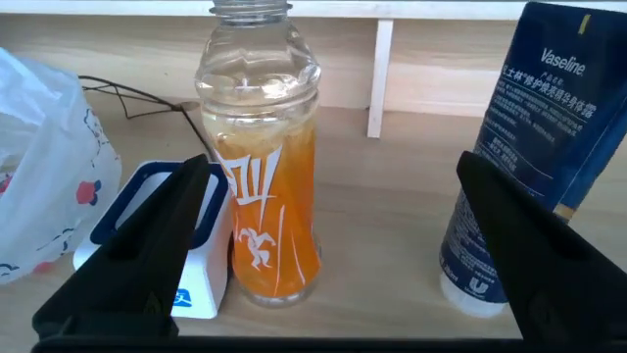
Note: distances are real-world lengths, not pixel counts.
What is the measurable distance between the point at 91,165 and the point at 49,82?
0.10 metres

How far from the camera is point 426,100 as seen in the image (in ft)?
1.61

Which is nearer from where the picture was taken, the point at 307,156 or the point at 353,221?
the point at 307,156

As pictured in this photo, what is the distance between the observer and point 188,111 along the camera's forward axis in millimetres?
543

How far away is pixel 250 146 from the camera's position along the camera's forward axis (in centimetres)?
16.0

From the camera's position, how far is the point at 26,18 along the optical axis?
1.952 ft

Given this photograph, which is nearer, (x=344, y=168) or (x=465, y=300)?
(x=465, y=300)

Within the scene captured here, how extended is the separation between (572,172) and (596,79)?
43 mm

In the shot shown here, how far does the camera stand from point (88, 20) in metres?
0.57

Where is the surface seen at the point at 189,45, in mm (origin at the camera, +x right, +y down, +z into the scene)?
(-214, -230, 556)

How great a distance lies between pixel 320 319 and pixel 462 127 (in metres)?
0.34

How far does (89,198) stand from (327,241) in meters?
0.23

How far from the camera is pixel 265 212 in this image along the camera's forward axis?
185 mm

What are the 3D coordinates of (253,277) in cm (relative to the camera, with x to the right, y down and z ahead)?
(-3.9, 6.7, 21.4)

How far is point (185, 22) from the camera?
0.53 meters

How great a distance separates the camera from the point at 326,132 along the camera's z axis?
17.91 inches

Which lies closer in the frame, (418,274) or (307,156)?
(307,156)

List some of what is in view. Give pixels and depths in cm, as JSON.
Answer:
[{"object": "blue bottle", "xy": [529, 146], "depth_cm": 16.7}]
